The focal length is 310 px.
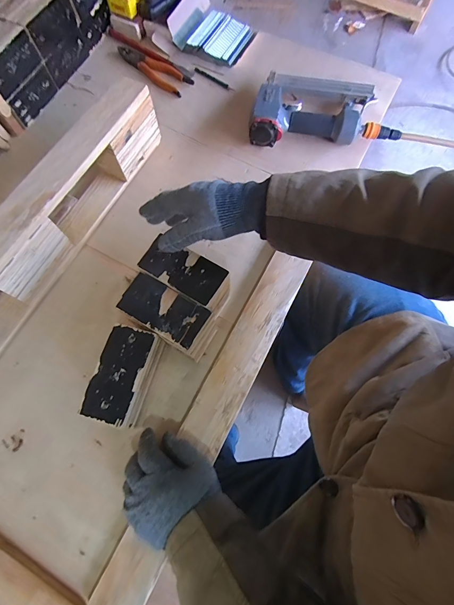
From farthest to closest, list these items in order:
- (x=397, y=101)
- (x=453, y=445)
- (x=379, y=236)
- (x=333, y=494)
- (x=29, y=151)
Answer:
(x=397, y=101), (x=29, y=151), (x=333, y=494), (x=379, y=236), (x=453, y=445)

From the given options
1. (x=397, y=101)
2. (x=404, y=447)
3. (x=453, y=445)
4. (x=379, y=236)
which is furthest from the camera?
(x=397, y=101)

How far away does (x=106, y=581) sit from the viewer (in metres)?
0.382

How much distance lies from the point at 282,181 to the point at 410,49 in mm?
1675

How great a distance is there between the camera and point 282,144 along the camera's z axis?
595mm

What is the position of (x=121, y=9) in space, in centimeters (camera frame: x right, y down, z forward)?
(-21.8, -60.6, 65.0)

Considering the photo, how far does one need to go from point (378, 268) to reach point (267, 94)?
41.7cm

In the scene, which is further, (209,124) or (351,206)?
(209,124)

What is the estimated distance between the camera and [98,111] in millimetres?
468

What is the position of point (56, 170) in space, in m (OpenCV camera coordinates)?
(-0.243, -0.187, 0.447)

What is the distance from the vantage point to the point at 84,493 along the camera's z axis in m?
0.421

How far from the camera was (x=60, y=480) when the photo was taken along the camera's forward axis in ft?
1.399

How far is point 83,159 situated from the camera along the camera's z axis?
0.457 meters

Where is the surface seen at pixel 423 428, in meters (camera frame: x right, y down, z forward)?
(0.141, 0.090, 0.225)

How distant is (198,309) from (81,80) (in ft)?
1.997

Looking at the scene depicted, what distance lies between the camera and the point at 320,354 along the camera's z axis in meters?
0.547

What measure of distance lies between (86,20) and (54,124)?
226mm

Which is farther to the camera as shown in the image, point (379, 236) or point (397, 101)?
point (397, 101)

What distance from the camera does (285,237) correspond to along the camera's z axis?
37.8 centimetres

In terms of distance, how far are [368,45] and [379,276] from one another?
164.3 cm

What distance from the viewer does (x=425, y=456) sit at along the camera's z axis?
214 millimetres

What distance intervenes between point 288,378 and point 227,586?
65.7 centimetres

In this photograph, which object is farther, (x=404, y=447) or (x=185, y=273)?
(x=185, y=273)
